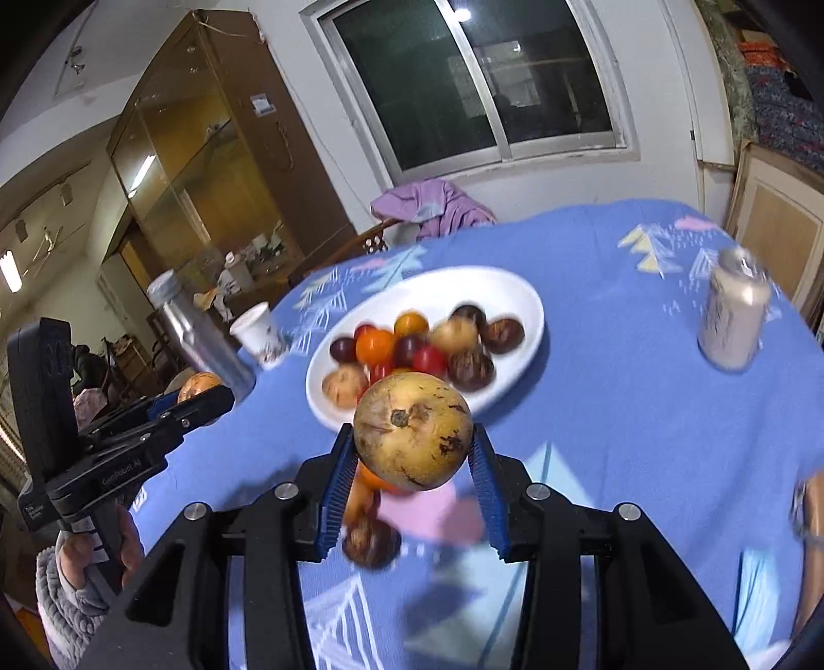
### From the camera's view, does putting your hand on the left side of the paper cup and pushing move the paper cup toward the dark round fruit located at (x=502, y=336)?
yes

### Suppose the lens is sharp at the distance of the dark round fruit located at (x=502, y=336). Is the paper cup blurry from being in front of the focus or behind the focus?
behind the focus

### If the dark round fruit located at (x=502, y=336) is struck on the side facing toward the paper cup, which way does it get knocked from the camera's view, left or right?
right

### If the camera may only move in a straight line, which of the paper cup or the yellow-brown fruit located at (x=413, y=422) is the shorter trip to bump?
the yellow-brown fruit

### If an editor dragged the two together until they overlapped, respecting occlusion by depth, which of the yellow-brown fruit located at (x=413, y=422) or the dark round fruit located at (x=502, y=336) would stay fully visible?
the yellow-brown fruit

